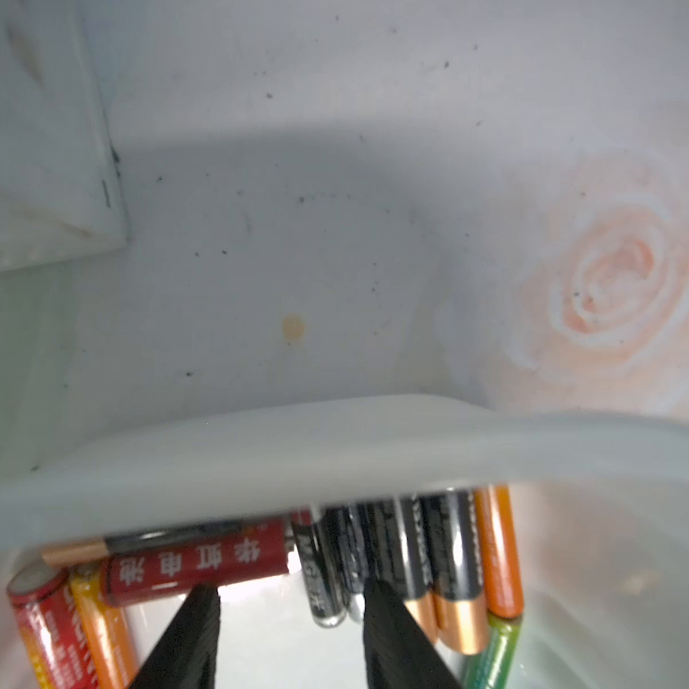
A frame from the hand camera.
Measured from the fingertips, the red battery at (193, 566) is 25 mm away.
